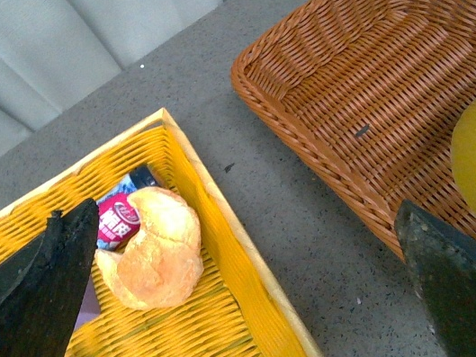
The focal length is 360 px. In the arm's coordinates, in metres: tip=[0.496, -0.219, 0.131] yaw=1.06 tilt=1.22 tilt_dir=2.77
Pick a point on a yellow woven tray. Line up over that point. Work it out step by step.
Yellow woven tray: at (238, 312)
Spot straight below the gripper: (306, 323)
Offset right in the image ≈ -0.055 m
Offset up in the image ≈ 0.023 m
Image right, in the arm's axes = (cos(yaw), sin(yaw)) = (cos(1.06), sin(1.06)) = (0.489, 0.872)
Image up, in the arm's axes = (-sin(yaw), cos(yaw)) = (-0.872, 0.489)
Move = offset right × image right + offset up × image up = -0.055 × (0.489, 0.872) + 0.023 × (-0.872, 0.489) = (-0.047, -0.037) m
New position = tip + move = (0.496, -0.219) + (-0.047, -0.037) = (0.449, -0.256) m
Distance to move = √((-0.047)² + (-0.037)²) = 0.060 m
Lined up before the move (within 0.02 m)? 0.060 ≥ 0.02, so no
